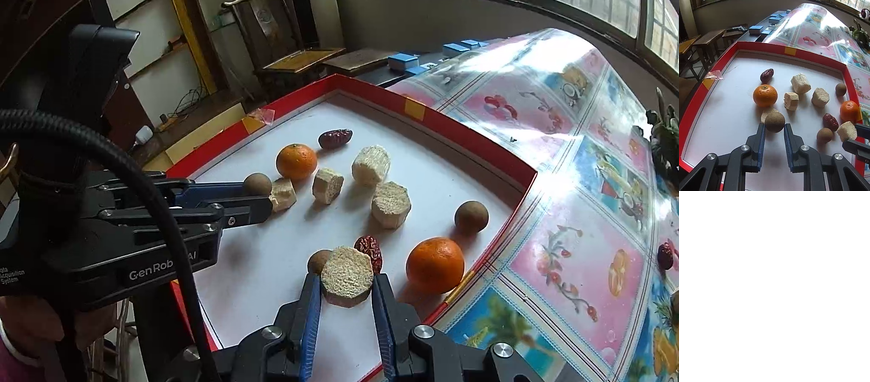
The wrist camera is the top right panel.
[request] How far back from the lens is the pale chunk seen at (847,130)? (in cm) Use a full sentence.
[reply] Seen from the camera, the pale chunk seen at (847,130) lies at a depth of 10.6 centimeters.
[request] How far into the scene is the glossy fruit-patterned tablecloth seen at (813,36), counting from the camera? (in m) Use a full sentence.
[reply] Relative to the camera, the glossy fruit-patterned tablecloth seen at (813,36) sits at a depth of 0.317 meters.
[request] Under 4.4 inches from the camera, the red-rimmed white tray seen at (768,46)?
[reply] No.
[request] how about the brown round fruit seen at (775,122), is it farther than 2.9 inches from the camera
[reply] Yes.
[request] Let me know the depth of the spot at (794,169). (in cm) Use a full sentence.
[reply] The estimated depth of the spot at (794,169) from the camera is 6.4 centimeters.
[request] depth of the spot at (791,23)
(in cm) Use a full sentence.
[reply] The spot at (791,23) lies at roughly 31.8 centimeters from the camera.
